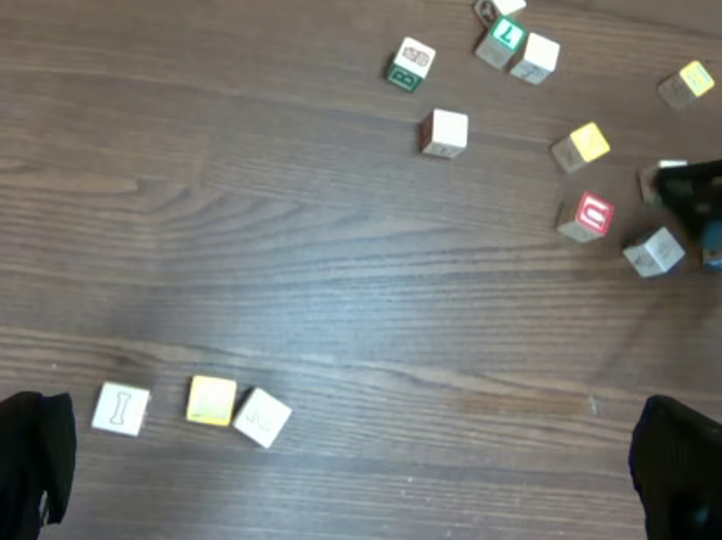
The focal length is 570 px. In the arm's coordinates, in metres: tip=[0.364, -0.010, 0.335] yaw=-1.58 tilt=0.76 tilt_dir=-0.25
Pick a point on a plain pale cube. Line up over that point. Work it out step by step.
Plain pale cube: at (263, 416)
Spot straight below the gripper: (230, 399)
Error right in the image ≈ 0.023 m
Error up in the image ≈ -0.011 m
Image right, in the arm's axes = (cos(yaw), sin(yaw)) = (cos(-1.58), sin(-1.58)) = (-0.009, -1.000)
Image up, in the arm's axes = (-sin(yaw), cos(yaw)) = (1.000, -0.009)
Move = error right × image right + error up × image up = 0.023 × (-0.009, -1.000) + (-0.011) × (1.000, -0.009) = (-0.011, -0.023) m
Target = tip + move = (0.364, -0.010) + (-0.011, -0.023) = (0.353, -0.033) m
Length of the move = √((-0.011)² + (-0.023)²) = 0.025 m
Already lined up (within 0.02 m)? 0.025 ≥ 0.02, so no
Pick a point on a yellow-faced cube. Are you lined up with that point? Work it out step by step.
Yellow-faced cube: at (212, 390)
Spot straight below the gripper: (230, 399)
Error right in the image ≈ -0.013 m
Error up in the image ≈ 0.006 m
Image right, in the arm's axes = (cos(yaw), sin(yaw)) = (cos(-1.58), sin(-1.58)) = (-0.009, -1.000)
Image up, in the arm's axes = (-sin(yaw), cos(yaw)) = (1.000, -0.009)
Move = error right × image right + error up × image up = -0.013 × (-0.009, -1.000) + 0.006 × (1.000, -0.009) = (0.006, 0.013) m
Target = tip + move = (0.364, -0.010) + (0.006, 0.013) = (0.370, 0.003) m
Length of the move = √(0.006² + 0.013²) = 0.014 m
Lined up (within 0.02 m)? 0.014 < 0.02, so yes
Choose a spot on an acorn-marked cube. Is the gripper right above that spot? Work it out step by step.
Acorn-marked cube: at (413, 60)
Spot straight below the gripper: (230, 399)
Error right in the image ≈ 0.139 m
Error up in the image ≈ 0.279 m
Image right, in the arm's axes = (cos(yaw), sin(yaw)) = (cos(-1.58), sin(-1.58)) = (-0.009, -1.000)
Image up, in the arm's axes = (-sin(yaw), cos(yaw)) = (1.000, -0.009)
Move = error right × image right + error up × image up = 0.139 × (-0.009, -1.000) + 0.279 × (1.000, -0.009) = (0.278, -0.142) m
Target = tip + move = (0.364, -0.010) + (0.278, -0.142) = (0.642, -0.152) m
Length of the move = √(0.278² + (-0.142)²) = 0.312 m
Lined up (within 0.02 m)? 0.312 ≥ 0.02, so no
